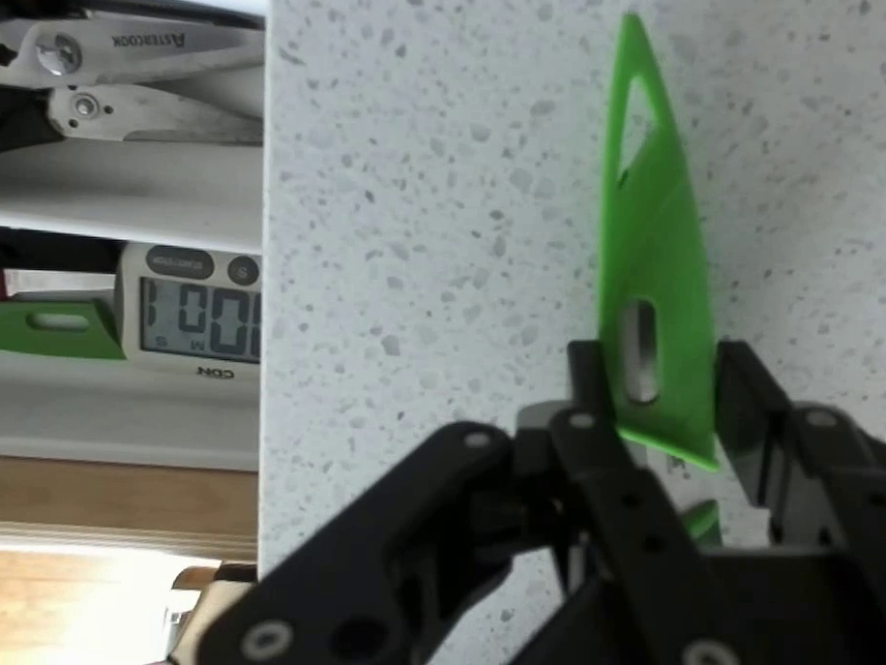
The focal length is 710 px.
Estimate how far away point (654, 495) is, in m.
0.099
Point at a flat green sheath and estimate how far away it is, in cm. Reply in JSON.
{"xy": [662, 229], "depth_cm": 14.9}
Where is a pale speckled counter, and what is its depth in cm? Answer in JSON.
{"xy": [444, 211], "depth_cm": 16.5}
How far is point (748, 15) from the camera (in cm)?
15.8
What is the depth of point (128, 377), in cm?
32.4
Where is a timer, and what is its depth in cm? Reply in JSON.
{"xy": [197, 301], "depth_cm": 30.9}
